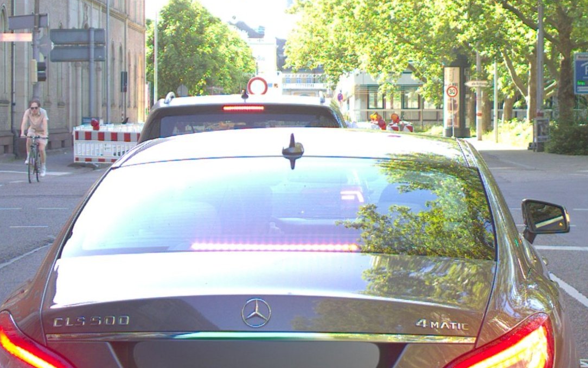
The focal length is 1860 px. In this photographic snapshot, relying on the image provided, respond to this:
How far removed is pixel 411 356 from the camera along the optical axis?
5.05 meters

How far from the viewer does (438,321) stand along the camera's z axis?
5010mm

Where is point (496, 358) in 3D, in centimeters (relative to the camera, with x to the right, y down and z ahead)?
(54, 47, 502)

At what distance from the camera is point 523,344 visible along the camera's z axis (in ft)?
16.7

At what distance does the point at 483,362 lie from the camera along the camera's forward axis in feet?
16.5

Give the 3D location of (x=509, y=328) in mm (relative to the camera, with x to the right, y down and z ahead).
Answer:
(586, 390, 5065)

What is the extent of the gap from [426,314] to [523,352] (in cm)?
28

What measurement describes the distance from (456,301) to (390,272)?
221mm

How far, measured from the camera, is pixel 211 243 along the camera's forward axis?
579cm

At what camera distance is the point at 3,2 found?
52.5 meters

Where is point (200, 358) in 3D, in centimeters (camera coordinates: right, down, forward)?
(-25, 47, 507)

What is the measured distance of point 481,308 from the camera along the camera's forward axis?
5073mm

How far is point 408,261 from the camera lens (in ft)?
17.6

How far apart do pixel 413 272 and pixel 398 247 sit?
1.57 feet

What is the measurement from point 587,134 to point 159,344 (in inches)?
2489

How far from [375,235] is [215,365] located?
91 cm

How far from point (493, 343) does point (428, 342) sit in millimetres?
176

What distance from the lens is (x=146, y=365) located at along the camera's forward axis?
508 centimetres
